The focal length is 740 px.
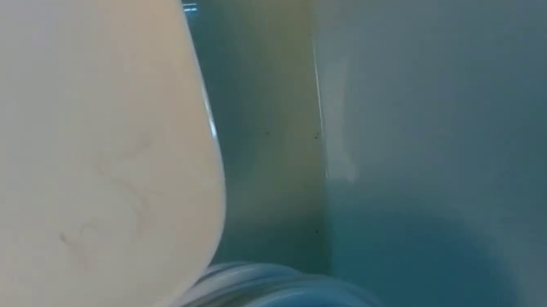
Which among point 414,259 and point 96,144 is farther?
point 414,259

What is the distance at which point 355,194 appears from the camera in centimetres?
28.2

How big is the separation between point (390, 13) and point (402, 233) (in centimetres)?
7.8

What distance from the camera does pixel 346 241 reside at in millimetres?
288

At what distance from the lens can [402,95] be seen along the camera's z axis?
10.06 inches

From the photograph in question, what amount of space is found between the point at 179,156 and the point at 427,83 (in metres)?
0.091

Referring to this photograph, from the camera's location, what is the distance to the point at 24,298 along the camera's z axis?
7.40 inches

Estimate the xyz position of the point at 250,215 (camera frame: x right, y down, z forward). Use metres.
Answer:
(-0.008, 0.023, 0.270)

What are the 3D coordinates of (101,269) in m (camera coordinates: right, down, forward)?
(-0.045, 0.031, 0.193)

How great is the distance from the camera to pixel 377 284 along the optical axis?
282 millimetres

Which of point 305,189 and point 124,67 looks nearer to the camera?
point 124,67

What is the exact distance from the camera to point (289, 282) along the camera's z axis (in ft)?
0.709

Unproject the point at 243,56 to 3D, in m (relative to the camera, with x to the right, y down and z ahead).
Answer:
(-0.011, -0.035, 0.265)

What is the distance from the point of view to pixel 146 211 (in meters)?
0.198

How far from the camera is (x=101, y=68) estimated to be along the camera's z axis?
19.3 cm

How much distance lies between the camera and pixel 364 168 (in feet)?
0.905

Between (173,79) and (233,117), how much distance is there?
67 millimetres

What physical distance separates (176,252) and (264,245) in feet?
0.261

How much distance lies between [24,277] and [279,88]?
4.79 inches

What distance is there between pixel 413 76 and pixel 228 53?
0.210 ft

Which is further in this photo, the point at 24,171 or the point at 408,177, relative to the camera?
the point at 408,177
